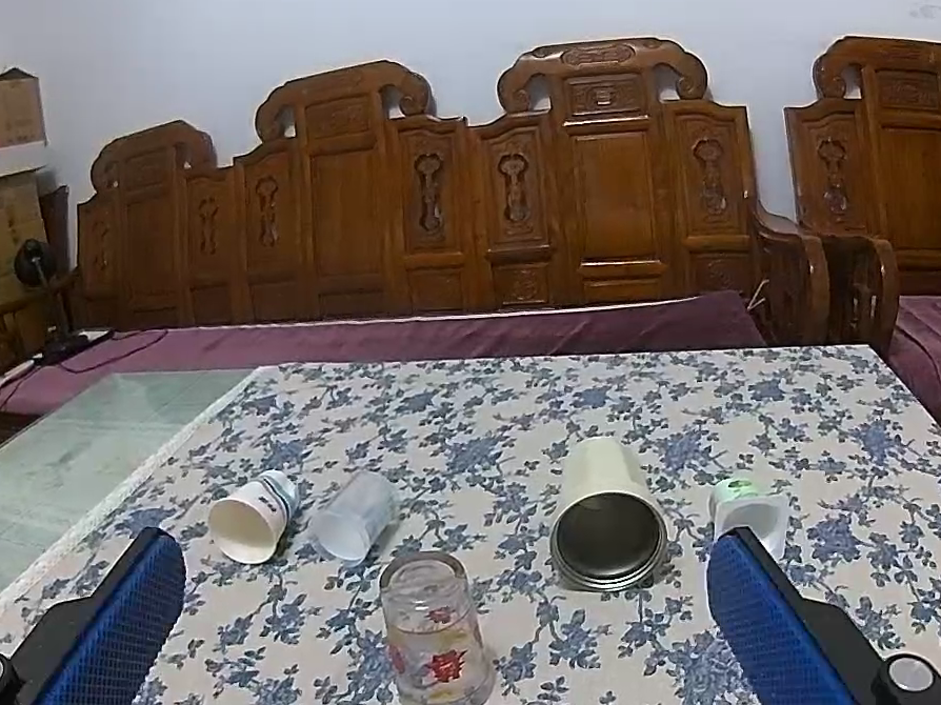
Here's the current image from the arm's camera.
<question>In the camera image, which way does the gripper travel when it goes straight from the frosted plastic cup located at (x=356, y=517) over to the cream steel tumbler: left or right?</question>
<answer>right</answer>
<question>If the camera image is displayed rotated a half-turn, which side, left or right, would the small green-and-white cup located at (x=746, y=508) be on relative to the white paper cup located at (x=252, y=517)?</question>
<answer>left</answer>
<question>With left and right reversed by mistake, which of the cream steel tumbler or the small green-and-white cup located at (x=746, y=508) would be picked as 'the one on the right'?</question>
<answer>the cream steel tumbler</answer>
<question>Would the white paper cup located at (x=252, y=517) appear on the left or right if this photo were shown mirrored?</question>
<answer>right</answer>
